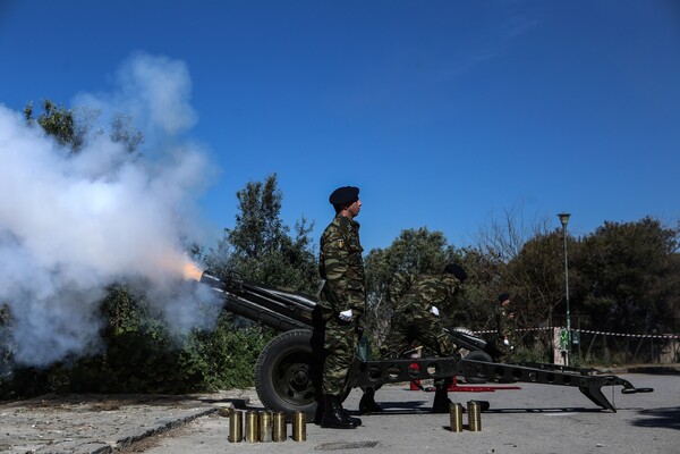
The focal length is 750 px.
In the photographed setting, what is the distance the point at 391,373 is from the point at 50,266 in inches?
160

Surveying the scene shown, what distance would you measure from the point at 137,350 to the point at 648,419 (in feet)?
22.8

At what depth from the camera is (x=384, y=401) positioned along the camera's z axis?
10922 mm

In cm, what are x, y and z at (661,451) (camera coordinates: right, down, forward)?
(250, 174, 581)

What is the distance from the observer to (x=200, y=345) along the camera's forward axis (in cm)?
1208

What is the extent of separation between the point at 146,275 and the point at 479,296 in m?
18.9

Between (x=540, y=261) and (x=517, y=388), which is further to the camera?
(x=540, y=261)

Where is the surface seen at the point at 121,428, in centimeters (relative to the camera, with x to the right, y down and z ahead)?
(-202, 187, 693)

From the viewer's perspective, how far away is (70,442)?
6004mm

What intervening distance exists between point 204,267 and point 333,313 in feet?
7.90

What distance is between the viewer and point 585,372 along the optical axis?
29.0 ft

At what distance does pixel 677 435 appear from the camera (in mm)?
6652

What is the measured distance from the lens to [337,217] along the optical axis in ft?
25.9

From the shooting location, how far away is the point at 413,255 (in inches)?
1453

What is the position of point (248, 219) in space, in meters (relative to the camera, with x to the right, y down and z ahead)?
(-2.23, -0.18, 18.23)

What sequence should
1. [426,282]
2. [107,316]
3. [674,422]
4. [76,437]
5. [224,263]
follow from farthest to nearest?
[224,263] > [107,316] > [426,282] > [674,422] > [76,437]

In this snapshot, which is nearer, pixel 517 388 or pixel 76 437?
pixel 76 437

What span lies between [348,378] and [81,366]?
15.3 feet

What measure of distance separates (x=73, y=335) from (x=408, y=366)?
499 centimetres

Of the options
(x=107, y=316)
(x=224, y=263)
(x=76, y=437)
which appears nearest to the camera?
(x=76, y=437)

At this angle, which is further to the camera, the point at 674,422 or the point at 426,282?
the point at 426,282

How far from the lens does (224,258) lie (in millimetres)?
13758

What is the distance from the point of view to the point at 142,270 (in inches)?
347
